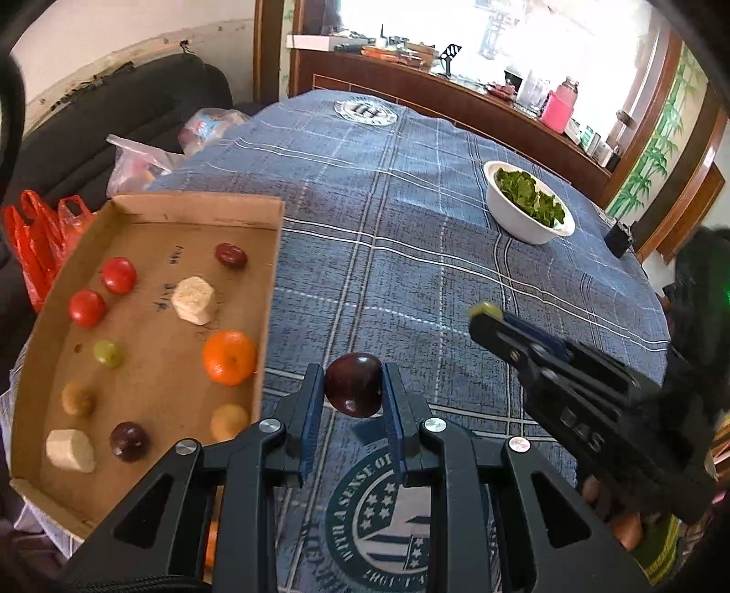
> Estimate the distance from the camera to the spot at pixel (250, 202).
23.9 centimetres
> Let me know the depth of the spot at pixel (400, 212).
29.4 centimetres
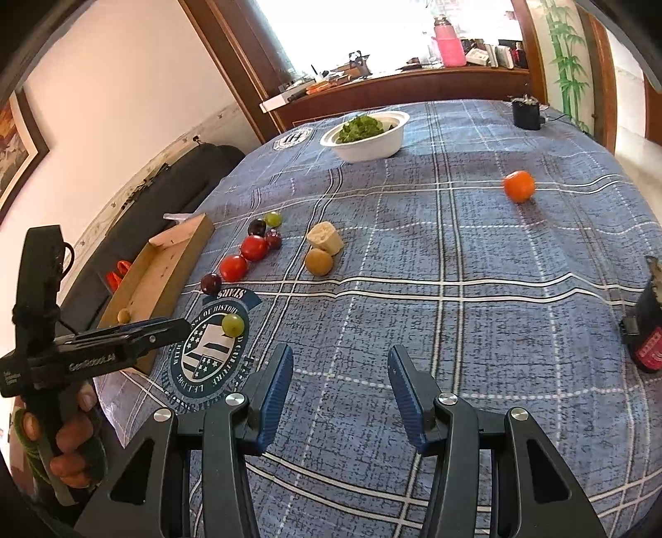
> Estimate the distance from the camera to the spot at pixel (293, 443).
14.8 centimetres
> Let me know the depth of the spot at pixel (281, 170).
50.1 centimetres
